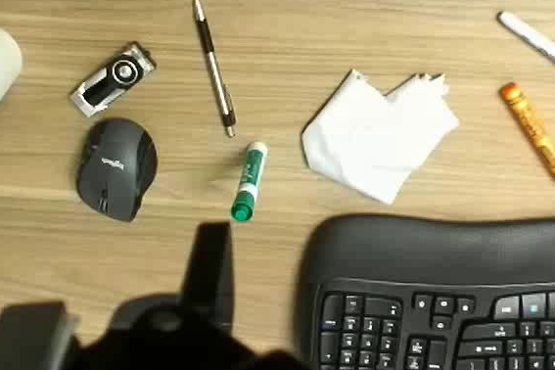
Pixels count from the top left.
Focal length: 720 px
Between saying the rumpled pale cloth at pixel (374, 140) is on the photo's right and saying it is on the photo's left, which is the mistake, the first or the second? the second
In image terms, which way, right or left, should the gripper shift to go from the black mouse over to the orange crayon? right
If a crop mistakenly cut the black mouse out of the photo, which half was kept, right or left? right
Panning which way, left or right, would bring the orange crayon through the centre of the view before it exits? right
